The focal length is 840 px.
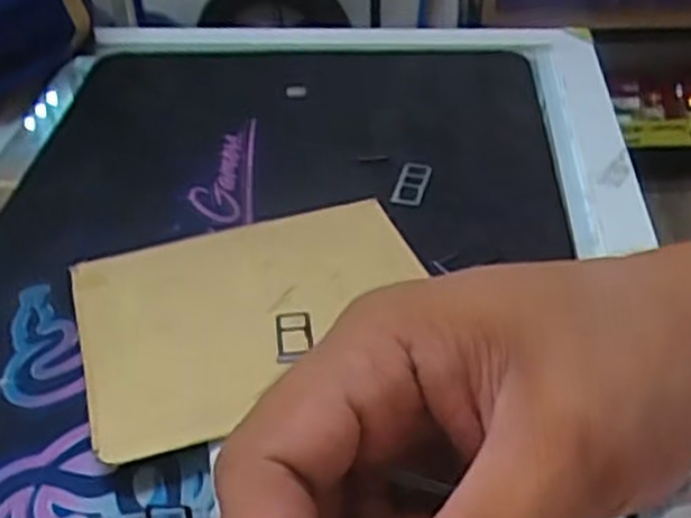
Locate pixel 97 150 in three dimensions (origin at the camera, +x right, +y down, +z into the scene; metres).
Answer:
(-0.149, -0.065, 0.502)

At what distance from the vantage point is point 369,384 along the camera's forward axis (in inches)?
6.93

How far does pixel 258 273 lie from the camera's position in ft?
1.346

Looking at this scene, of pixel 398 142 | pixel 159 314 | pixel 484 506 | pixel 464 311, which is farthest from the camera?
pixel 398 142

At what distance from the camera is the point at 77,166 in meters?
0.488

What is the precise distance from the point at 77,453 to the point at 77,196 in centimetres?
18.5

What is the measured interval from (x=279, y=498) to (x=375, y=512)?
0.137ft

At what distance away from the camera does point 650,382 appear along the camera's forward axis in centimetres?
17.6

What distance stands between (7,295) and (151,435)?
14.0 cm

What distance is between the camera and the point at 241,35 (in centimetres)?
68.8

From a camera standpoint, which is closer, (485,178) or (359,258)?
(359,258)

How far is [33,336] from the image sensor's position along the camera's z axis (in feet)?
1.262

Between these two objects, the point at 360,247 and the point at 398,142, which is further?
the point at 398,142

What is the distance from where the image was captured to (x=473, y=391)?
181 millimetres

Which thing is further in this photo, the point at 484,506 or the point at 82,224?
the point at 82,224

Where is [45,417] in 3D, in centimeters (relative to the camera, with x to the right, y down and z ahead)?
(-12.5, 6.6, 34.8)

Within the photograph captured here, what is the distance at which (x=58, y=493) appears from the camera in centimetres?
31.4

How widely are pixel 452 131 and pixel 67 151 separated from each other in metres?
0.227

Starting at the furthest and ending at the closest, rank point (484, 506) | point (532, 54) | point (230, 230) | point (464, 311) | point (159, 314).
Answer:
point (532, 54) → point (230, 230) → point (159, 314) → point (464, 311) → point (484, 506)

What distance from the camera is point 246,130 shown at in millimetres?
535

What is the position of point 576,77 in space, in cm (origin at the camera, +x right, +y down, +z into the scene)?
(17.1, -13.4, 62.6)

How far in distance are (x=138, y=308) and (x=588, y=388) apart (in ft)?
0.868

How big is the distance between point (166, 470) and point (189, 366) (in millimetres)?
49
